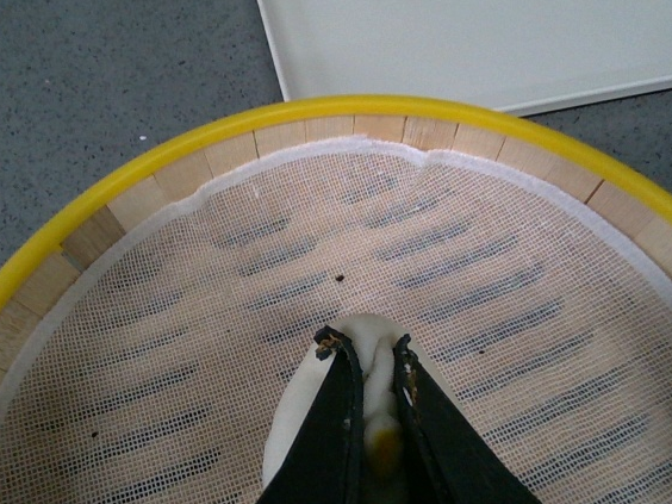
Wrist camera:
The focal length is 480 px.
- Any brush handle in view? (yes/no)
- No.
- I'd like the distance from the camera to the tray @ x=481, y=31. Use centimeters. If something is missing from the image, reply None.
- About 28 cm.
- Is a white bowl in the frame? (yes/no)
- No.
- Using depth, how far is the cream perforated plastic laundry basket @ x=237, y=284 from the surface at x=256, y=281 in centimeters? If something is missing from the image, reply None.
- None
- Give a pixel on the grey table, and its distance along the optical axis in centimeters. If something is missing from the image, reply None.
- x=87, y=67, 27 cm
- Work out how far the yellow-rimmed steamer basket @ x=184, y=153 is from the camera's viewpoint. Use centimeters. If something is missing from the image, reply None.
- About 15 cm.
